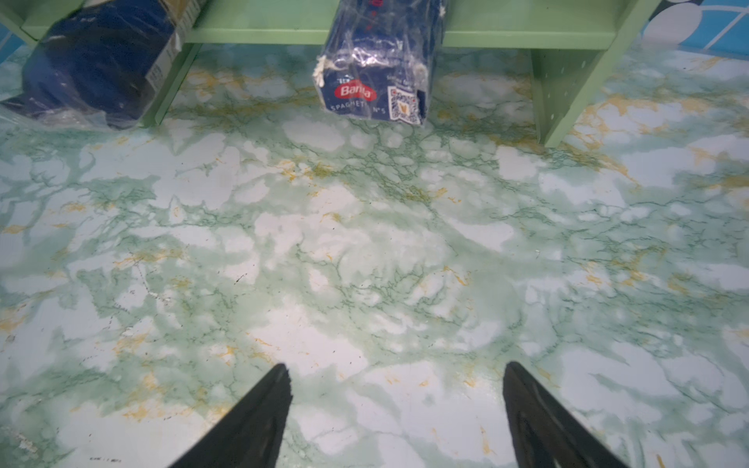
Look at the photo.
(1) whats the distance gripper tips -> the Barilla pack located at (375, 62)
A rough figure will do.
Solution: 13 centimeters.
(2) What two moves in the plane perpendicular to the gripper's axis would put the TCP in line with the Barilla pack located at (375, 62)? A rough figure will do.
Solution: 1 centimeter to the left, 10 centimeters up.
